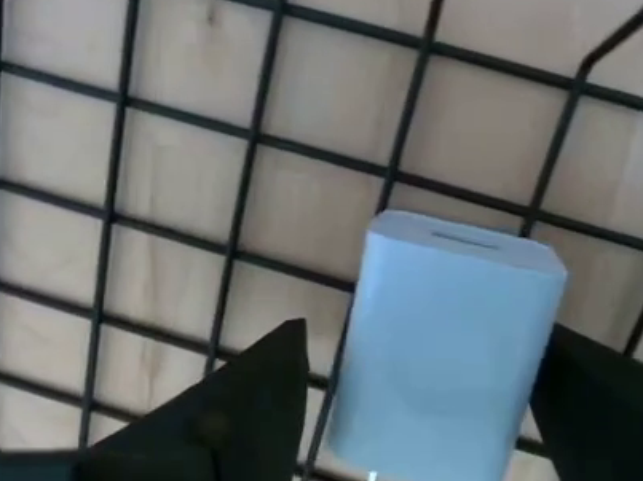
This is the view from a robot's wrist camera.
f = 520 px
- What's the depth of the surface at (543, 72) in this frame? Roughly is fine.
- 9 centimeters.
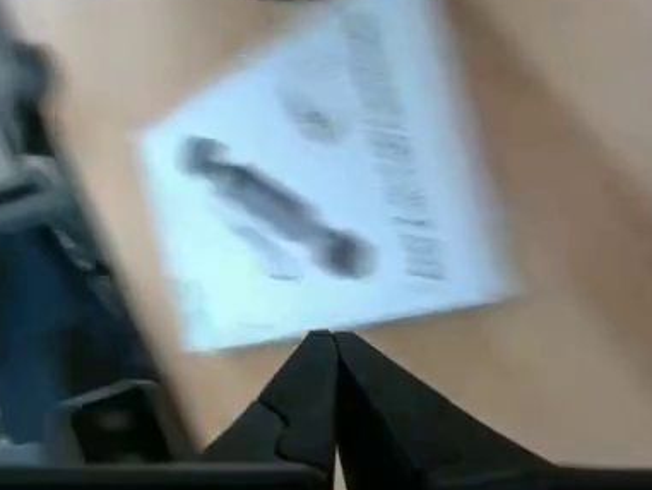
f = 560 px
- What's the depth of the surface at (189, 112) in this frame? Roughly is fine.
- 21 centimeters.
